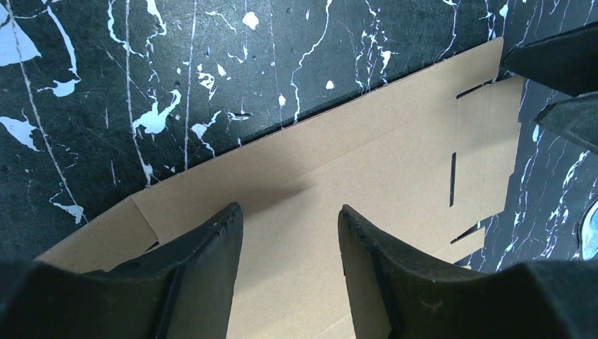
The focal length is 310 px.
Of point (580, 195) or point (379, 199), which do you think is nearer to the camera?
point (379, 199)

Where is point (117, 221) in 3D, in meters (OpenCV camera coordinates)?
(-0.073, 0.020, 0.125)

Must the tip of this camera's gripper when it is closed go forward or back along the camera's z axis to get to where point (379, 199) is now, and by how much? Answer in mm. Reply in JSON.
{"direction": "forward", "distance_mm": 48}

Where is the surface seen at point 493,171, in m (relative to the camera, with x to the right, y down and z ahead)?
(0.168, -0.001, 0.254)

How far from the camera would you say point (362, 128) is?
169 millimetres

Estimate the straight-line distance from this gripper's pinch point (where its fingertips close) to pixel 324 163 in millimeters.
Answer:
34

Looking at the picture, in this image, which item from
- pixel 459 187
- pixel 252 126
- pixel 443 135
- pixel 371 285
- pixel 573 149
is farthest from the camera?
pixel 573 149

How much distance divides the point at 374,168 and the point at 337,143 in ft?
0.116

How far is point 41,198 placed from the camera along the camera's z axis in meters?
0.111

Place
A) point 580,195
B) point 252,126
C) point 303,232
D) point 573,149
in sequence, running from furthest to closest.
point 580,195 > point 573,149 > point 303,232 > point 252,126

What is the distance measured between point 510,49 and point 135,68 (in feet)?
0.764

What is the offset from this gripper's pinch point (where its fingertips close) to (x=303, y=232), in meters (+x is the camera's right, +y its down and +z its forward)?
(0.008, 0.017, 0.028)

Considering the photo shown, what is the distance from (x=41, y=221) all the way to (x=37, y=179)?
17 millimetres

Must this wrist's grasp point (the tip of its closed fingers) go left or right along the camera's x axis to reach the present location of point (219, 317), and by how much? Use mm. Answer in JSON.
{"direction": "left", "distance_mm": 23}

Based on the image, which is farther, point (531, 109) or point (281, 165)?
point (531, 109)

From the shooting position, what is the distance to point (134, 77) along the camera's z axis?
111 millimetres

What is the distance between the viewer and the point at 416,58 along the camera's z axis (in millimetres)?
170

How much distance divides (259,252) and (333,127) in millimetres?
79

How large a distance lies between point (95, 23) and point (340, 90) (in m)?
0.105

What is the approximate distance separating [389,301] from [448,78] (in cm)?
16.3

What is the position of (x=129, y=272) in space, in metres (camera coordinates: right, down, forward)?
(-0.035, 0.021, 0.065)

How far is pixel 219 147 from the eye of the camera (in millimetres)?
136

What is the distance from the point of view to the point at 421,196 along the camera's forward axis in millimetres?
218

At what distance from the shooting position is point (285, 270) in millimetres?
183

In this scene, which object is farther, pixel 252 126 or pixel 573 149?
pixel 573 149

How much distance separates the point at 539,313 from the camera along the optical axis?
32 mm

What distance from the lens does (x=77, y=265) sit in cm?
12.3
